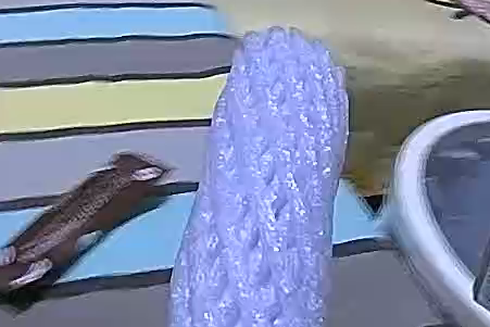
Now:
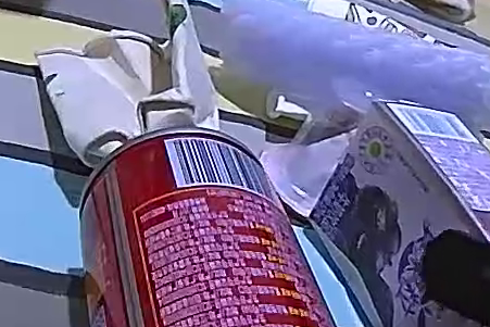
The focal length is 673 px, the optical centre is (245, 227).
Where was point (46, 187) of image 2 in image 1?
out of view
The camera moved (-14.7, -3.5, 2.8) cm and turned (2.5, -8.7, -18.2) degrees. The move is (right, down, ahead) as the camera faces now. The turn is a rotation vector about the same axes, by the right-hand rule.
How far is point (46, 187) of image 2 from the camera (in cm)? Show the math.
Match in image 1: out of view, so can't triangulate
Depth by eye ≈ 20.0 cm
